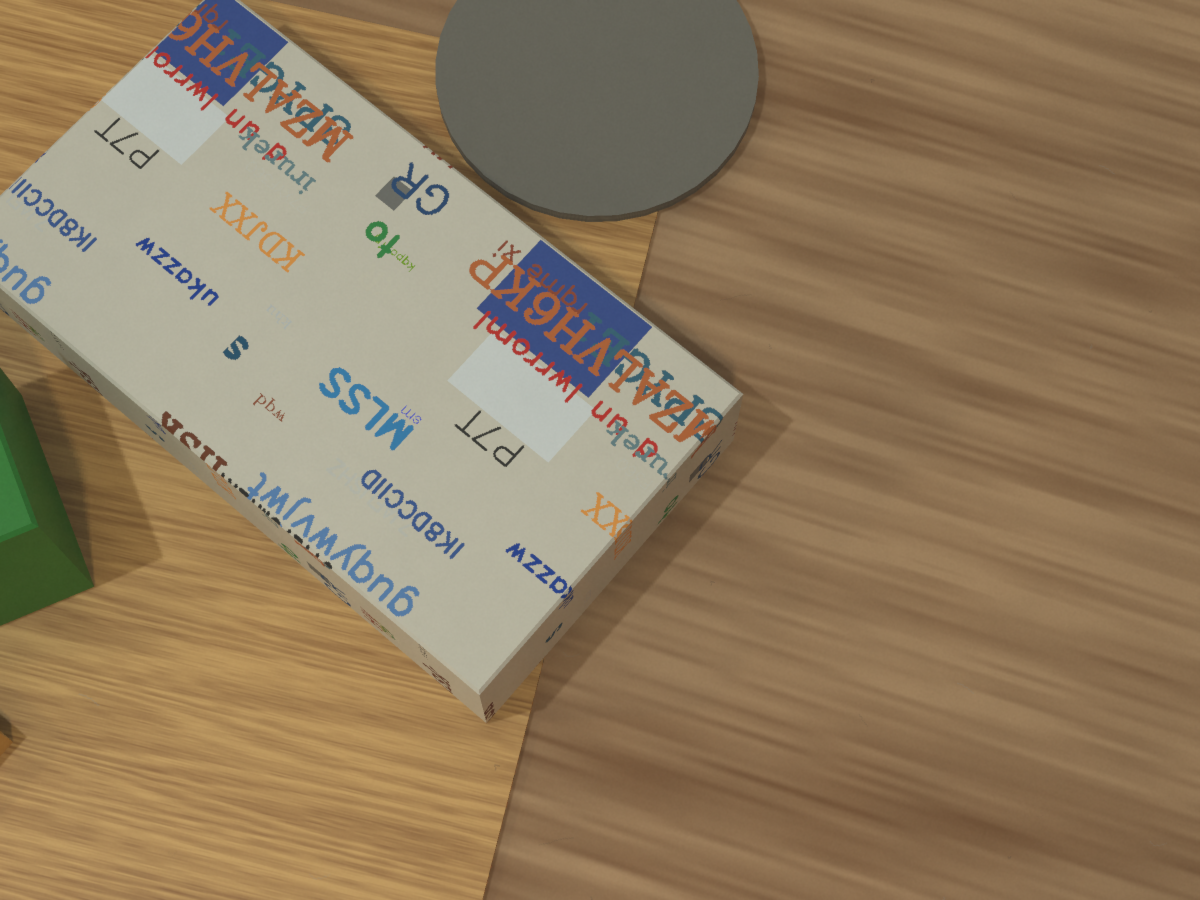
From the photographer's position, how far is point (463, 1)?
566 mm

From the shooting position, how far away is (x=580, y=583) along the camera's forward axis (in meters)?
0.483

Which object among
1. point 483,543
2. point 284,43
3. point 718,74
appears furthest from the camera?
point 718,74

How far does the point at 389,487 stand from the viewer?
486 mm

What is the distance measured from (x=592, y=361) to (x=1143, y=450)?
0.152 meters

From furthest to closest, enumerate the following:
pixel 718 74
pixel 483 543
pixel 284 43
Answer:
pixel 718 74 > pixel 284 43 > pixel 483 543

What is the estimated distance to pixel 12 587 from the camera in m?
0.490

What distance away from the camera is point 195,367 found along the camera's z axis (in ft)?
1.624

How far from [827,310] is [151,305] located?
0.179m

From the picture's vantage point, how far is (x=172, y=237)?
0.506 metres

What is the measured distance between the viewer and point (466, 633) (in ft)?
1.556

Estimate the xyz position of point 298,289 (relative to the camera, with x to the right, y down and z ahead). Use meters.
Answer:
(-0.076, -0.040, 0.502)

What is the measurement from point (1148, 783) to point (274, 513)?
0.748ft

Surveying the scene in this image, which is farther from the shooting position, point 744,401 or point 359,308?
point 744,401

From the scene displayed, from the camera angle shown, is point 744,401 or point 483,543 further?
point 744,401

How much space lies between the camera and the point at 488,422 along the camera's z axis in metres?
0.491

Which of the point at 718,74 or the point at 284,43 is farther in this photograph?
the point at 718,74

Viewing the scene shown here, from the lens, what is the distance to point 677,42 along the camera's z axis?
0.562 m

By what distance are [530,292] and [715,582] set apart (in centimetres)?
8.9

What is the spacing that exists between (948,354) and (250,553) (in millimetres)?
193

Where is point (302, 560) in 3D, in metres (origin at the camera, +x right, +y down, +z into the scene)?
(-0.075, 0.028, 0.507)

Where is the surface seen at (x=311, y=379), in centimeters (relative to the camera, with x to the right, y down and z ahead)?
(-7.1, -1.7, 49.4)

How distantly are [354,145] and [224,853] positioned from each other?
0.595 feet
